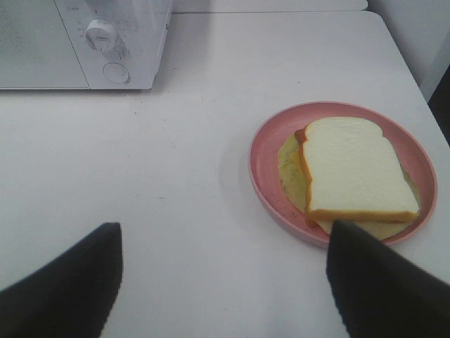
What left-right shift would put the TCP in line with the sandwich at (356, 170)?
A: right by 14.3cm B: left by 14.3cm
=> A
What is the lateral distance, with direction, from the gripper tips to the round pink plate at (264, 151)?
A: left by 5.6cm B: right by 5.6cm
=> B
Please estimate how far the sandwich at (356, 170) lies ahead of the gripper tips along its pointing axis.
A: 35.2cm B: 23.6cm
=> B
